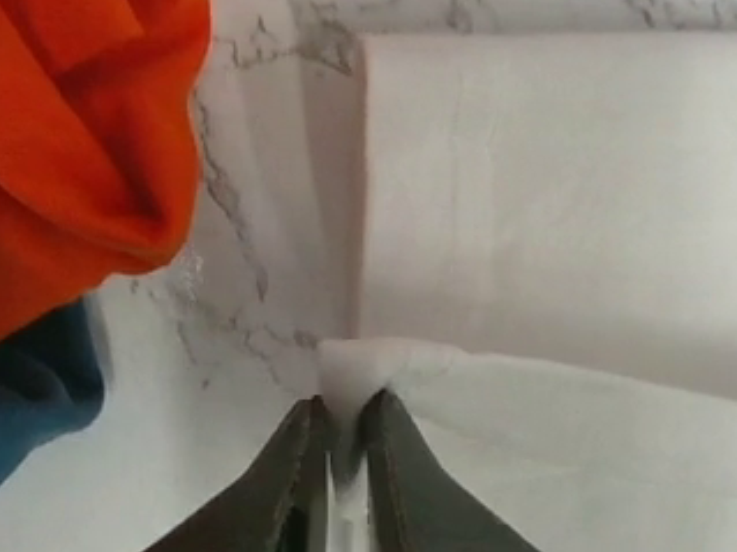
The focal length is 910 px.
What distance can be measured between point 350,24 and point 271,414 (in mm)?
71

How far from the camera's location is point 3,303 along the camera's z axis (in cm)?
13.2

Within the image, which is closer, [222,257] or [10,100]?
[10,100]

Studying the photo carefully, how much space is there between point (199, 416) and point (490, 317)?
56mm

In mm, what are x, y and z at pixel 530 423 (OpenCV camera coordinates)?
(29, 27, 164)

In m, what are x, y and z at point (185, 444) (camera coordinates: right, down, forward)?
(-0.034, 0.031, 0.167)

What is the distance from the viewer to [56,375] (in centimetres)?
14.5

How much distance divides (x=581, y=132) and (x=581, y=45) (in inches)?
0.58

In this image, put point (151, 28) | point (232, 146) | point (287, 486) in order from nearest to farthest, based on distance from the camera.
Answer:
point (287, 486) → point (151, 28) → point (232, 146)

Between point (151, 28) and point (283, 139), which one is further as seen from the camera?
point (283, 139)

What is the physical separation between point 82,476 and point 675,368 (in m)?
0.111

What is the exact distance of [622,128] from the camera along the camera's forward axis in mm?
157

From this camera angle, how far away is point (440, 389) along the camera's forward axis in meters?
0.159

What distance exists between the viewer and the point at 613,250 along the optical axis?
160mm

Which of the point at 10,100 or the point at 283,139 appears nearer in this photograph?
the point at 10,100

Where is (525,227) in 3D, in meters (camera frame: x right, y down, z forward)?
(0.027, -0.008, 0.159)

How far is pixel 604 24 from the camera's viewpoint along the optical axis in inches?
6.17

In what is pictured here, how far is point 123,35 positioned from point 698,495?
5.06 inches

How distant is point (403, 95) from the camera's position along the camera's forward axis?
0.156 meters

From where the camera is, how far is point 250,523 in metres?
0.092

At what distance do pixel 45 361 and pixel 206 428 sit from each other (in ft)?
0.111

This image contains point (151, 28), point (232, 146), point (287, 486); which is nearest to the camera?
point (287, 486)

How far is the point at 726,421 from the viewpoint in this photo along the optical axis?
16.5 cm
